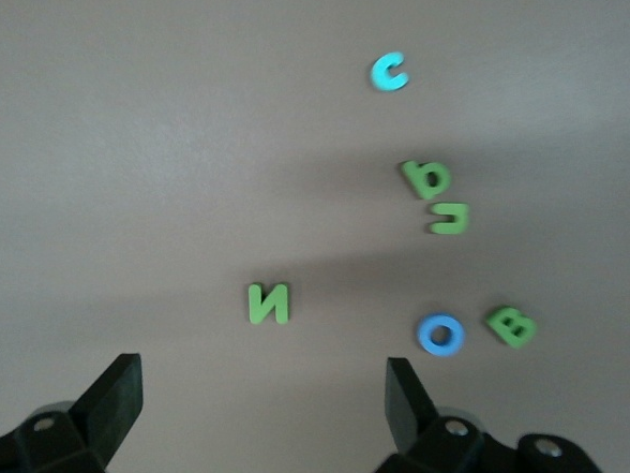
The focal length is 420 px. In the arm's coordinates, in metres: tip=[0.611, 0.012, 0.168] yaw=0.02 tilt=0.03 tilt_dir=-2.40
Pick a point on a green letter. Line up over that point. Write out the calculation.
Green letter: pixel (276, 300)
Where the gripper would land: (283, 274)
Error right in the picture ≈ -0.005 m
Error up in the picture ≈ -0.021 m
Picture right, in the arm's axes = (cos(yaw), sin(yaw)) = (cos(0.02), sin(0.02)) = (1.000, 0.020)
Picture up, in the arm's axes = (-sin(yaw), cos(yaw)) = (-0.020, 1.000)
Move = error right × picture right + error up × picture up = -0.005 × (1.000, 0.020) + (-0.021) × (-0.020, 1.000) = (-0.005, -0.021) m
New position = tip + move = (0.611, 0.012) + (-0.005, -0.021) = (0.606, -0.009) m
Length of the move = √((-0.005)² + (-0.021)²) = 0.022 m
Already lined up (within 0.02 m)? 0.022 ≥ 0.02, so no
